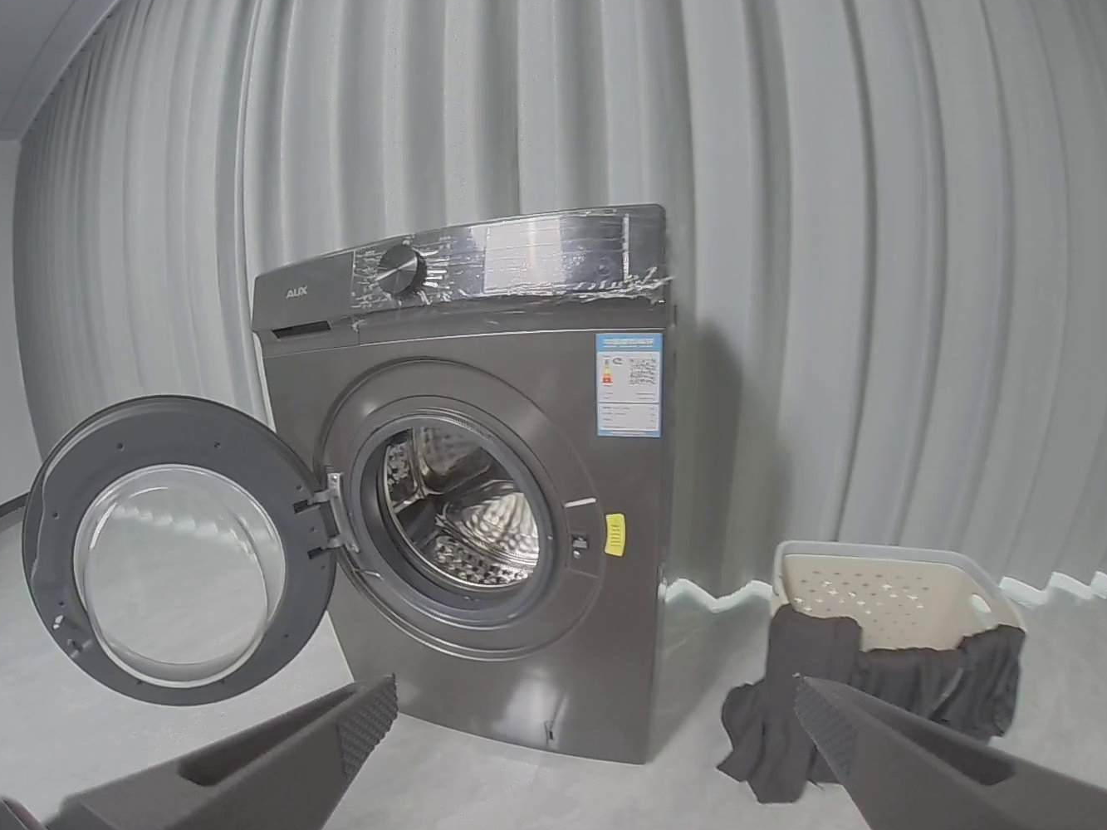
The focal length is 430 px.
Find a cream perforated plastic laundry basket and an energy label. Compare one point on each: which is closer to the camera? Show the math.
Cream perforated plastic laundry basket: pixel (910, 597), depth ≈ 67.3 cm
Energy label: pixel (627, 375), depth ≈ 44.7 cm
Depths: 44.7 < 67.3
Closer: energy label
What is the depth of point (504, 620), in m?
0.597
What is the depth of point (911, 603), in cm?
67.6
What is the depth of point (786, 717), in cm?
51.5
